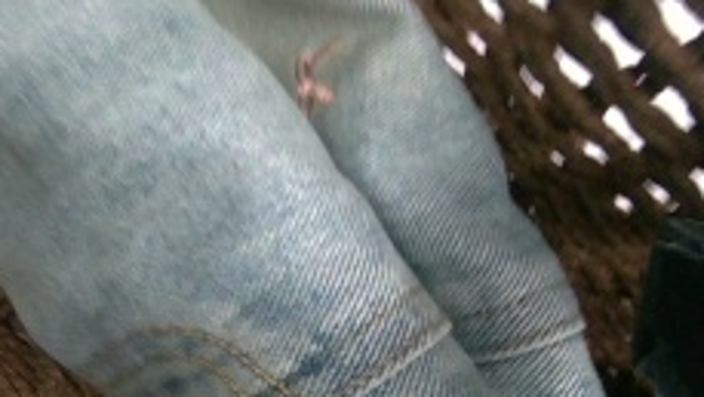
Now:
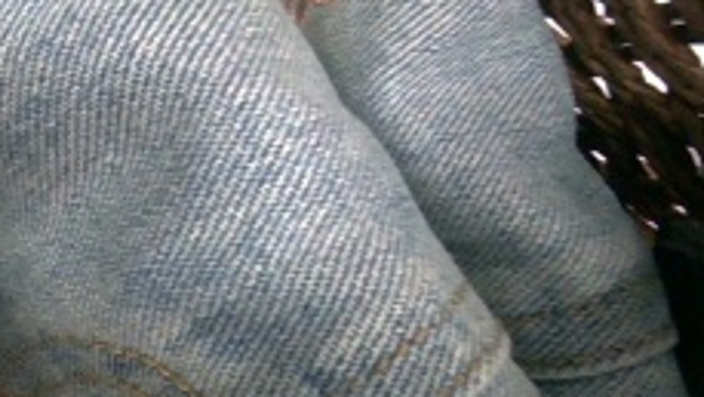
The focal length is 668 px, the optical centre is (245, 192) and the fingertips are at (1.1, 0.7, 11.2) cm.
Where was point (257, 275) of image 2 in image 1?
[283, 274]
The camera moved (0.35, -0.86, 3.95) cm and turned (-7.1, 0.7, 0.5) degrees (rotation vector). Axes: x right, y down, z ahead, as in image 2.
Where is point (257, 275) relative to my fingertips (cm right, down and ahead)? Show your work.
Match in image 1: (283, 274)
Lens distortion: small
Without the rotation = (283, 274) rotated by (7.1, -0.7, -0.5) degrees = (275, 190)
Disparity in y = 190 - 275 = -85 px
Pixels from centre = 190 - 192 = -2 px
Depth = (focal length * move down - pixels from centre * move ahead) / disparity = (668 * (-0.86) - (-2) * 3.95) / (-85) = (-574.48 - (-7.9)) / (-85) = -566.58 / (-85) = 6.7 cm
Right of the camera = (x - centre x) * depth / focal length = (257 - 245) * 6.7 / 668 = 0.1 cm
Down from the camera = (y - centre y) * depth / focal length = (275 - 192) * 6.7 / 668 = 0.8 cm
From the fingertips = (right, down, depth) - fingertips = (0.1, 0.8, 6.7) - (1.1, 0.7, 11.2) = (-1.0, 0.1, -4.5) cm
Would closing now pinch that exact spot? maybe
